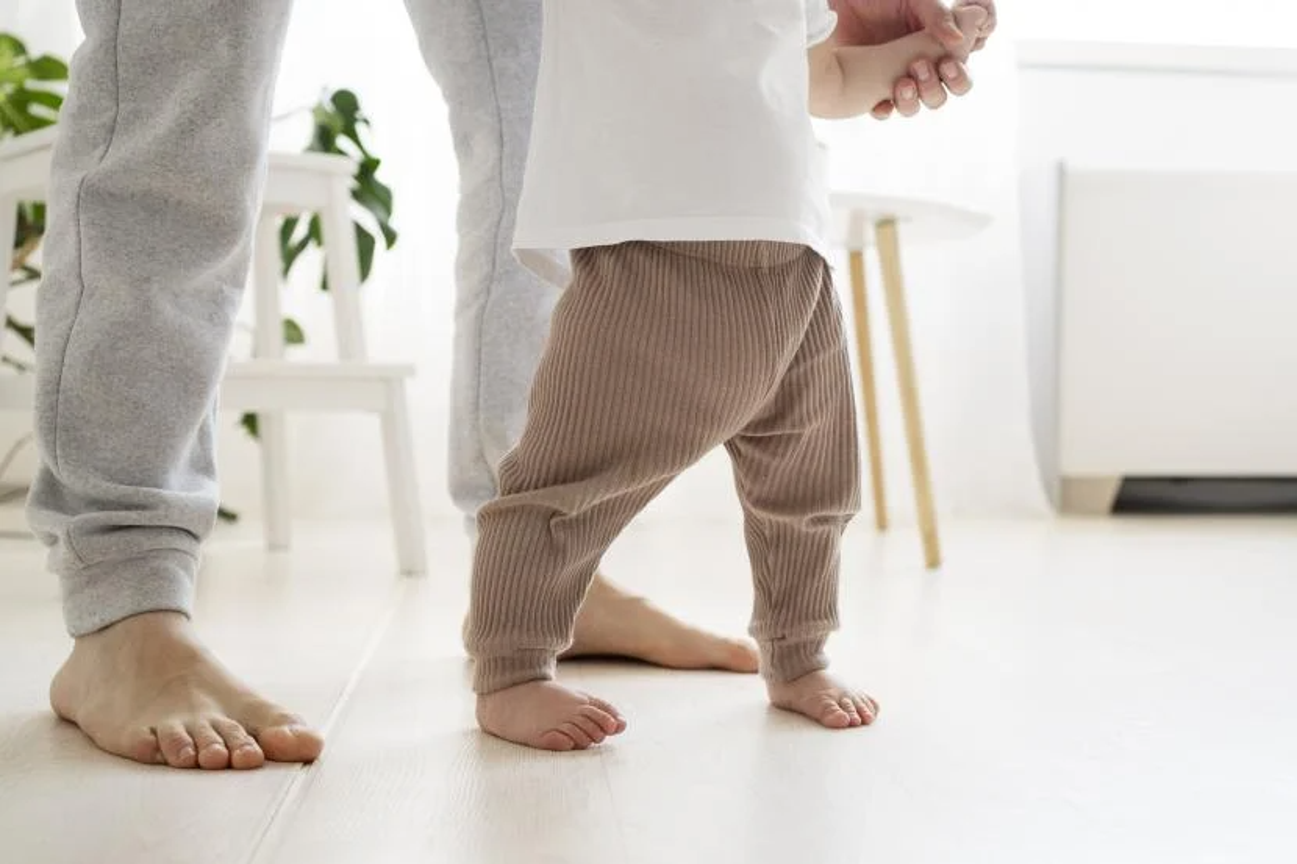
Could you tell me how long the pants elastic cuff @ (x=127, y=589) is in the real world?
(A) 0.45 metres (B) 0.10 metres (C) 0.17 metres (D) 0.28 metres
B
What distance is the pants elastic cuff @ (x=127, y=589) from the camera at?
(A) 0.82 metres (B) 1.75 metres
B
